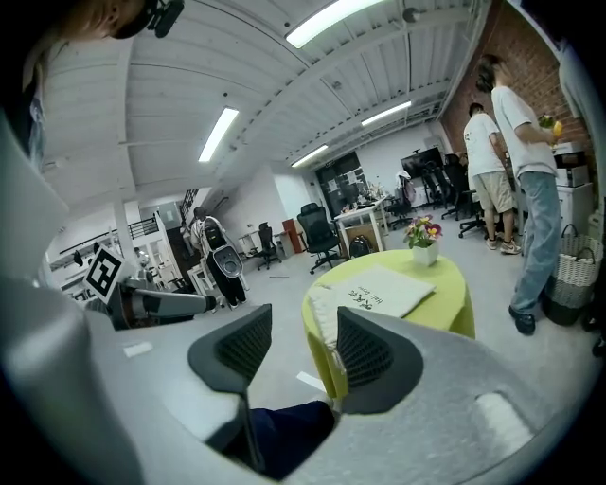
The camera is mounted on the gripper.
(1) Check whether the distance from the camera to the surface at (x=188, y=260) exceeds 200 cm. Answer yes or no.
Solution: yes
